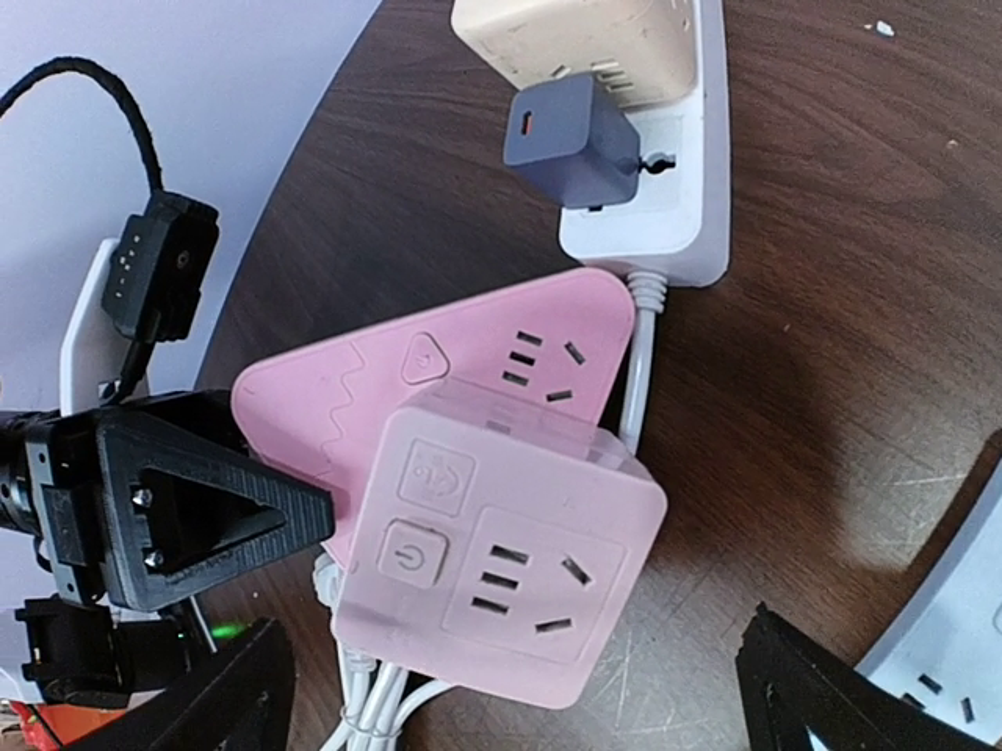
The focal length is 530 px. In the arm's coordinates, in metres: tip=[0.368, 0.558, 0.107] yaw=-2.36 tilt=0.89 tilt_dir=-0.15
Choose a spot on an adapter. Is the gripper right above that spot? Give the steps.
Adapter: pixel (446, 523)
Going straight down, the gripper lands at: (537, 649)
Offset right in the picture ≈ -0.011 m
Offset up in the picture ≈ 0.027 m
Picture right, in the arm's axes = (cos(yaw), sin(yaw)) = (cos(-2.36), sin(-2.36)) = (-0.710, -0.704)
Picture up, in the arm's axes = (-sin(yaw), cos(yaw)) = (0.704, -0.710)
Move = offset right × picture right + offset up × picture up = -0.011 × (-0.710, -0.704) + 0.027 × (0.704, -0.710) = (0.027, -0.011) m
New position = tip + move = (0.368, 0.558) + (0.027, -0.011) = (0.395, 0.547) m
Distance to move = √(0.027² + (-0.011)²) = 0.029 m
Lined up (within 0.02 m)? 0.029 ≥ 0.02, so no
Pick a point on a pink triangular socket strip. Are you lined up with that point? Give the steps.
Pink triangular socket strip: pixel (544, 340)
Going straight down, the gripper lands at: (537, 649)
Offset right in the picture ≈ -0.018 m
Offset up in the picture ≈ 0.077 m
Picture right, in the arm's axes = (cos(yaw), sin(yaw)) = (cos(-2.36), sin(-2.36)) = (-0.710, -0.704)
Picture up, in the arm's axes = (-sin(yaw), cos(yaw)) = (0.704, -0.710)
Move = offset right × picture right + offset up × picture up = -0.018 × (-0.710, -0.704) + 0.077 × (0.704, -0.710) = (0.067, -0.042) m
New position = tip + move = (0.368, 0.558) + (0.067, -0.042) = (0.435, 0.516) m
Distance to move = √(0.067² + (-0.042)²) = 0.079 m
Lined up (within 0.02 m)? 0.079 ≥ 0.02, so no
